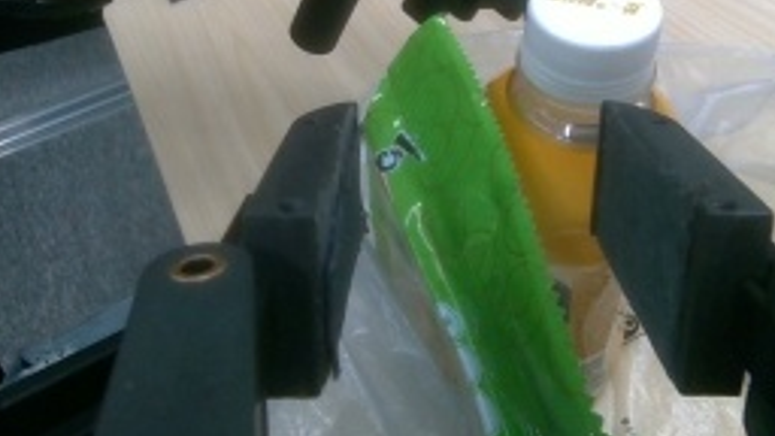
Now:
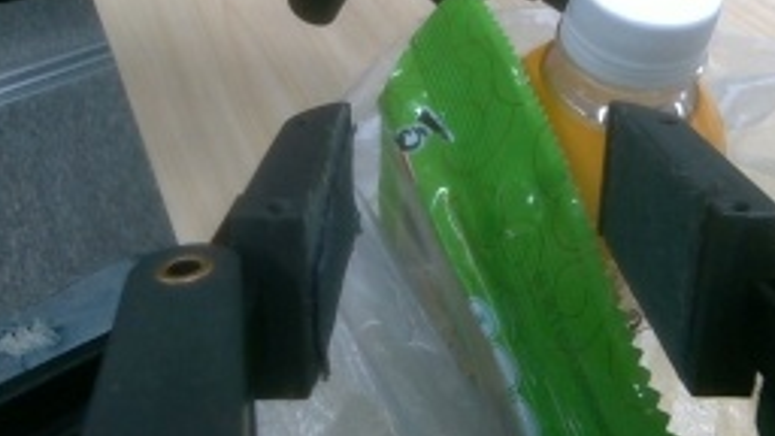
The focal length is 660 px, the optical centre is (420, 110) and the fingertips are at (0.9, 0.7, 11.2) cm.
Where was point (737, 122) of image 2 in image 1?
[718, 129]
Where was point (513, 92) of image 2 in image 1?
[474, 113]
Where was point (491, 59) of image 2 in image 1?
[456, 83]
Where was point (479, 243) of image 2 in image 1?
[446, 252]
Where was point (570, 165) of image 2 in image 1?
[522, 177]
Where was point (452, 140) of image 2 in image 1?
[423, 160]
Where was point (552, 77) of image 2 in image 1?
[517, 97]
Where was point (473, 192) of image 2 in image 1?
[441, 206]
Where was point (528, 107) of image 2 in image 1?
[486, 127]
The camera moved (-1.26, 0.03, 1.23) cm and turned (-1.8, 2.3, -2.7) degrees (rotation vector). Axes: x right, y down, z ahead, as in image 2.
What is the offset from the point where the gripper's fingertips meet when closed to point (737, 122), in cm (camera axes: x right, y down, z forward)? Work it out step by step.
In image 1: (718, 129)
Lens distortion: small
Without the rotation = (718, 129) rotated by (1.8, -2.3, 2.7) degrees = (686, 121)
Disparity in x = 686 − 737 = -51 px
Pixels from centre = 686 − 420 = 266 px
Depth = (focal length × move right − pixels from centre × move ahead) / disparity = (660 × (-1.26) − 266 × 1.23) / (-51) = (-831.6 − 327.18) / (-51) = -1158.78 / (-51) = 22.7 cm
Right of the camera = (x − centre x) × depth / focal length = (737 − 420) × 22.7 / 660 = 10.9 cm
Down from the camera = (y − centre y) × depth / focal length = (122 − 110) × 22.7 / 660 = 0.4 cm
From the fingertips = (right, down, depth) − fingertips = (10.9, 0.4, 22.7) − (0.9, 0.7, 11.2) = (10.0, -0.3, 11.5) cm
If I closed now, would that point be between the fingertips? no
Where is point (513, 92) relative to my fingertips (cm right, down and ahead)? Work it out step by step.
In image 1: (474, 113)
Lens distortion: small
Without the rotation = (474, 113) rotated by (1.8, -2.3, 2.7) degrees = (448, 94)
Disparity in x = 448 − 513 = -65 px
Pixels from centre = 448 − 420 = 28 px
Depth = (focal length × move right − pixels from centre × move ahead) / disparity = (660 × (-1.26) − 28 × 1.23) / (-65) = (-831.6 − 34.44) / (-65) = -866.04 / (-65) = 13.3 cm
Right of the camera = (x − centre x) × depth / focal length = (513 − 420) × 13.3 / 660 = 1.9 cm
Down from the camera = (y − centre y) × depth / focal length = (92 − 110) × 13.3 / 660 = -0.4 cm
From the fingertips = (right, down, depth) − fingertips = (1.9, -0.4, 13.3) − (0.9, 0.7, 11.2) = (1.0, -1.1, 2.1) cm
If I closed now, would that point be between the fingertips? no
